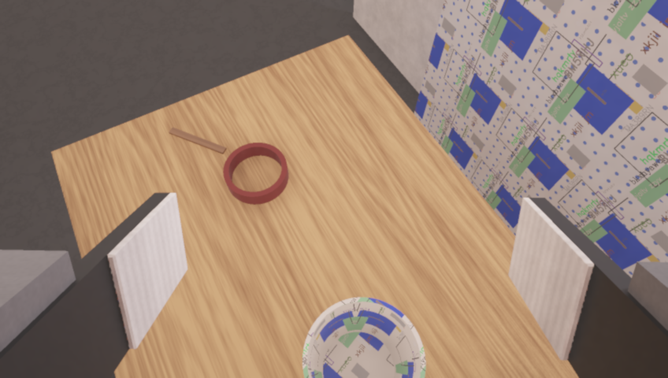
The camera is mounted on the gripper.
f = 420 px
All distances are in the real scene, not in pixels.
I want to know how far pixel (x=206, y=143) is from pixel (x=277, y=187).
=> ~15 cm
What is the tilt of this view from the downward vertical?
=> ~29 degrees
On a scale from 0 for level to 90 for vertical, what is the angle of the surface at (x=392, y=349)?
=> ~77 degrees
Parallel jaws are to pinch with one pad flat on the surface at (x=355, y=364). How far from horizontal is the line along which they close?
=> ~90 degrees
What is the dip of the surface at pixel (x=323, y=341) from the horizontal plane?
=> ~80 degrees
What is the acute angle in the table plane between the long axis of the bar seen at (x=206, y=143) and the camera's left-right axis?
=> ~24 degrees
